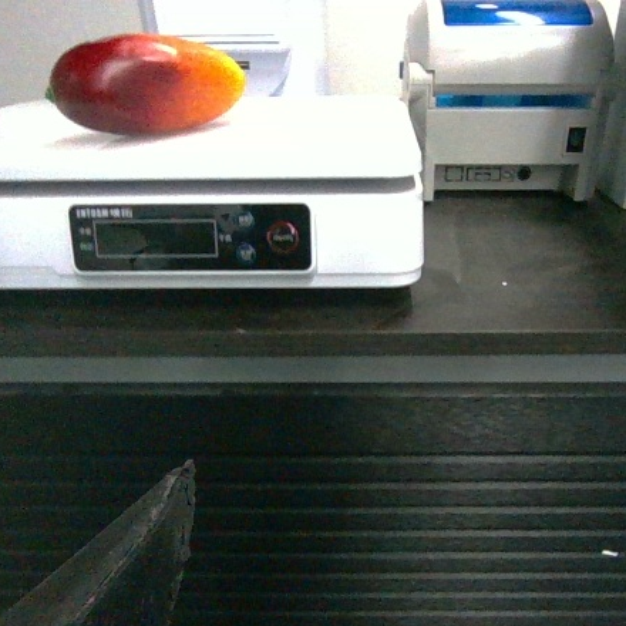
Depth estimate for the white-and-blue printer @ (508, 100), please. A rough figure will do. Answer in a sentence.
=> The white-and-blue printer @ (508, 100) is at a depth of 20 inches.
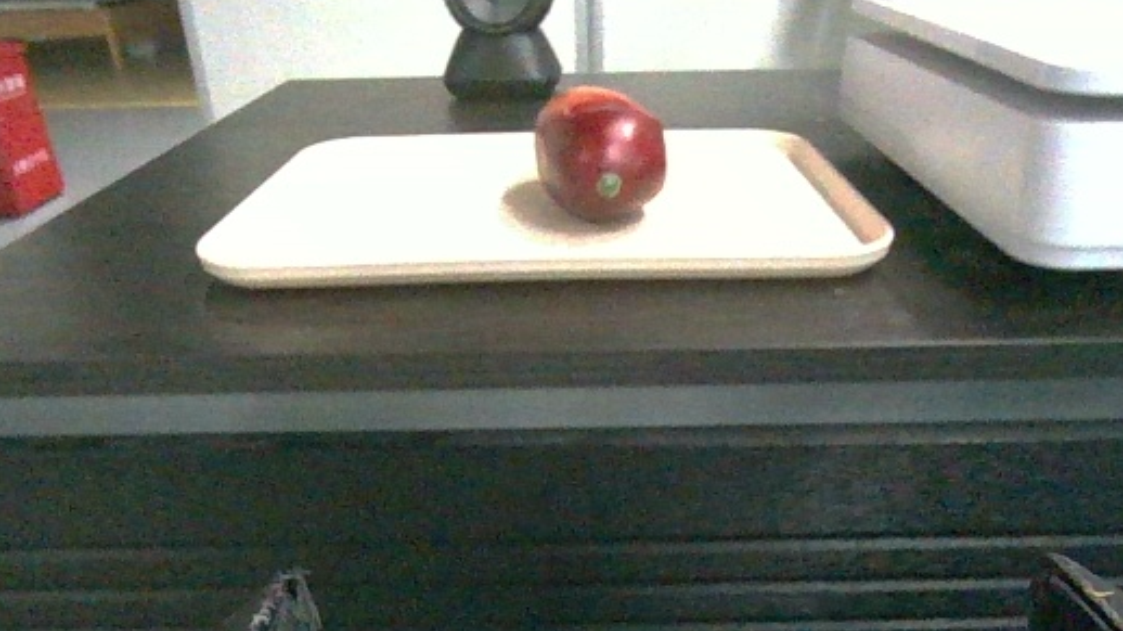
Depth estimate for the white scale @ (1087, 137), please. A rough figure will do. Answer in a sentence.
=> The white scale @ (1087, 137) is at a depth of 12 inches.
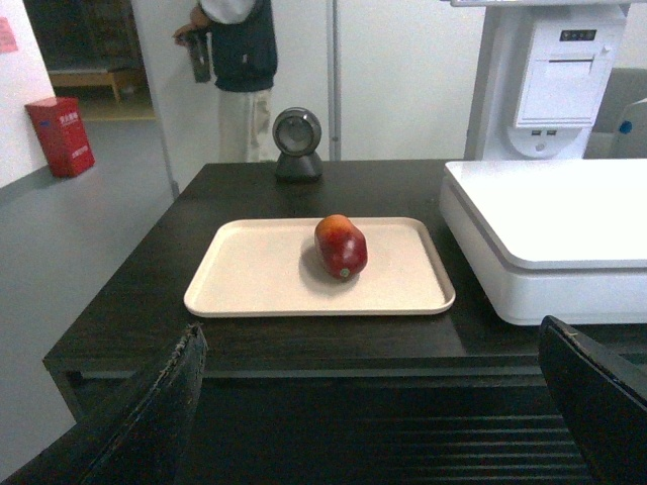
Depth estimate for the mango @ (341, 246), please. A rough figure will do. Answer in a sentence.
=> The mango @ (341, 246) is at a depth of 19 inches.
